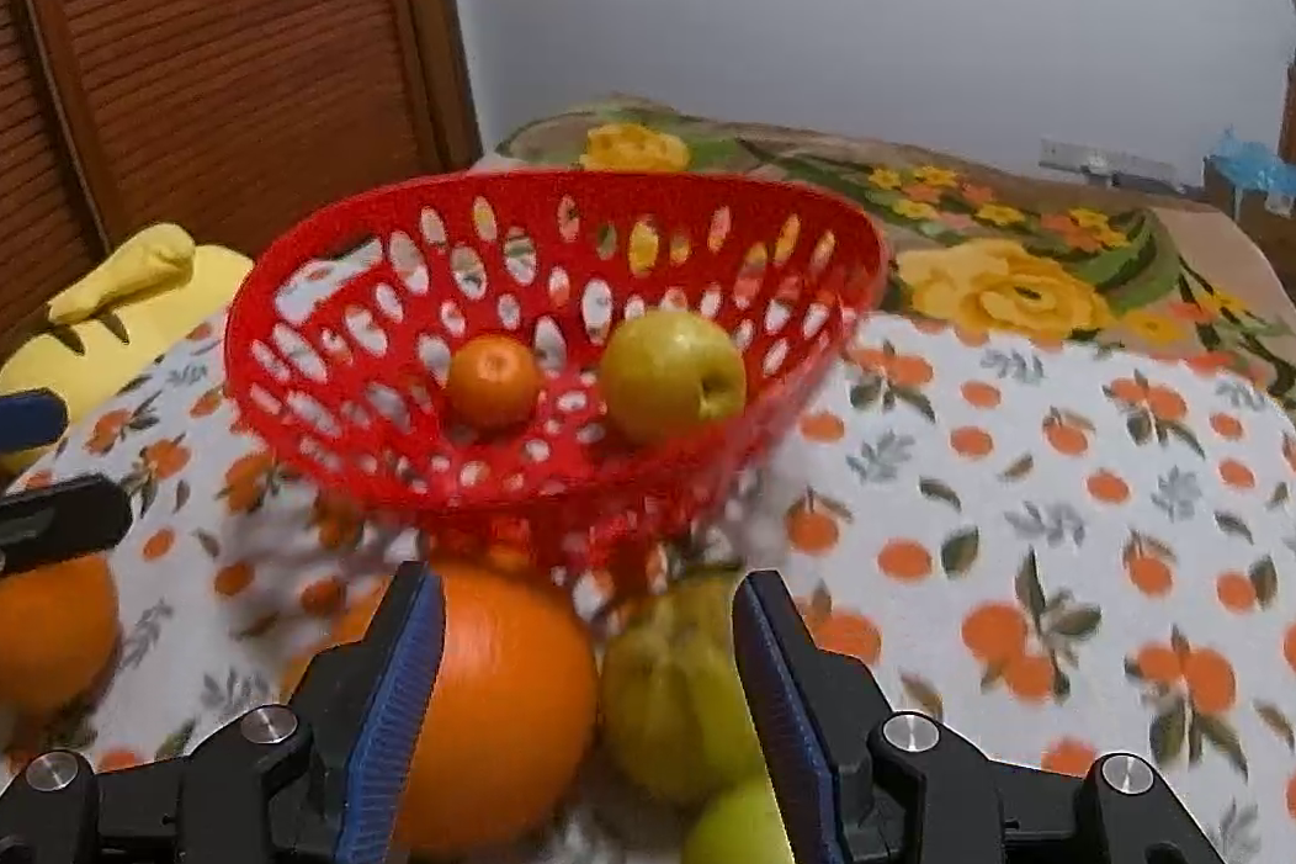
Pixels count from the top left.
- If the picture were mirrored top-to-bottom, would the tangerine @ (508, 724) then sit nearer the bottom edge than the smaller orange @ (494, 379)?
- No.
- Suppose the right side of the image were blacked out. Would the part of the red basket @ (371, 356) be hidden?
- No.
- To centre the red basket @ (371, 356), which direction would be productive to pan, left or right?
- Left.
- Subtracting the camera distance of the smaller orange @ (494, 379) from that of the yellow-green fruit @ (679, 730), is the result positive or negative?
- Negative.
